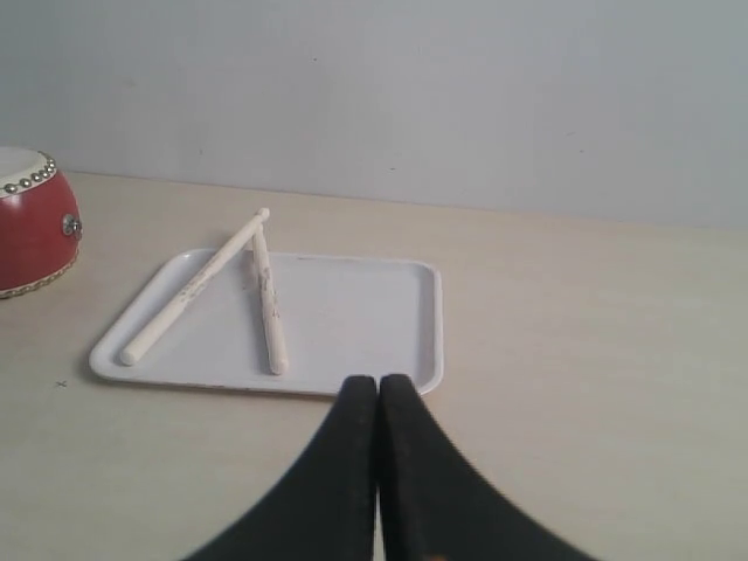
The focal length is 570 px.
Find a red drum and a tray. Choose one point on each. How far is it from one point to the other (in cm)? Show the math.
Red drum: pixel (40, 219), depth ~ 49.9 cm
Tray: pixel (359, 316), depth ~ 49.4 cm
Offset in the image plane ~ 28.6 cm
Depth offset = 49.9 - 49.4 = 0.5 cm
Straight-line distance = sqrt(offset in the image plane**2 + depth offset**2) = sqrt(28.6**2 + 0.5**2) = 28.6 cm
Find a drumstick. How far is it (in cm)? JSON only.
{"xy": [185, 297], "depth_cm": 50.5}
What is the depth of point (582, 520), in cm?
32.7
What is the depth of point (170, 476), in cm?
34.8
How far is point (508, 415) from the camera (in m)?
0.397
